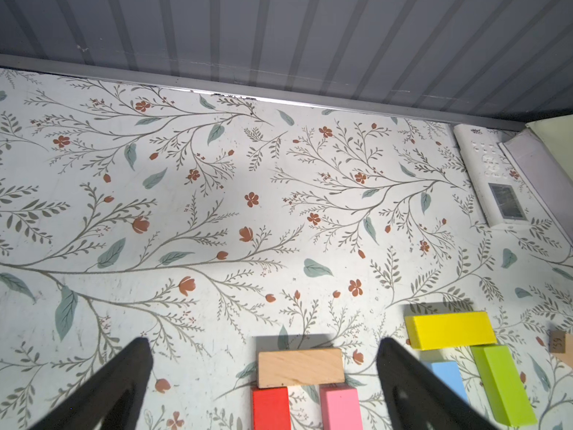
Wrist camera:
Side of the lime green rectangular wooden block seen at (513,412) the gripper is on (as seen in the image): left
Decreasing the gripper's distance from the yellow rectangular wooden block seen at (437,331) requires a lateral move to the right.
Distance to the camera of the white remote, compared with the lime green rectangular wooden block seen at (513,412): farther.
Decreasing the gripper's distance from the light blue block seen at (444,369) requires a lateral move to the right.
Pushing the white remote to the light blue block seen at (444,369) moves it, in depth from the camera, closer
